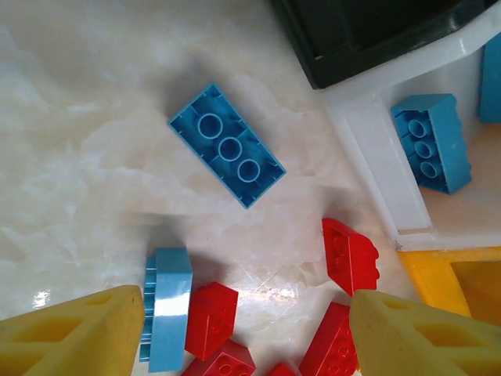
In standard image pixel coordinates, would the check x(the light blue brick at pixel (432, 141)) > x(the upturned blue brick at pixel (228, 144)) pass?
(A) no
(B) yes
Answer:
(B)
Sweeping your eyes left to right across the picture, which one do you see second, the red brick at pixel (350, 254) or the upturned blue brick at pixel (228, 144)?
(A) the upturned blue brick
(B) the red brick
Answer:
(B)
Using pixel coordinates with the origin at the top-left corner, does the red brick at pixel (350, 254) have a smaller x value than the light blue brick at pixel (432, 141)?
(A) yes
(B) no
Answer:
(A)
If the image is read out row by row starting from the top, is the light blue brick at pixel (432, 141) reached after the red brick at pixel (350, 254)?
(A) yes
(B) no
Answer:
(B)
